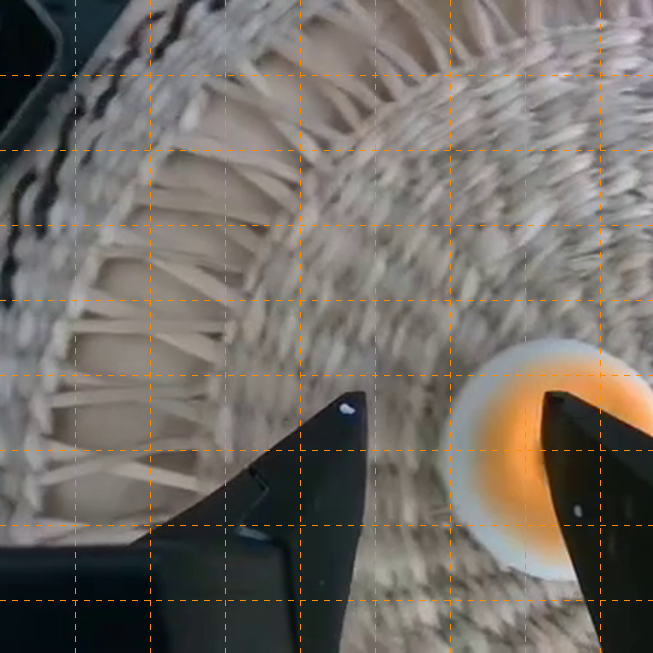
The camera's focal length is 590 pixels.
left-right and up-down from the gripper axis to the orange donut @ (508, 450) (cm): right by 0.9; down by 0.9
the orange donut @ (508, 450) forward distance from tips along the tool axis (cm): 0.5
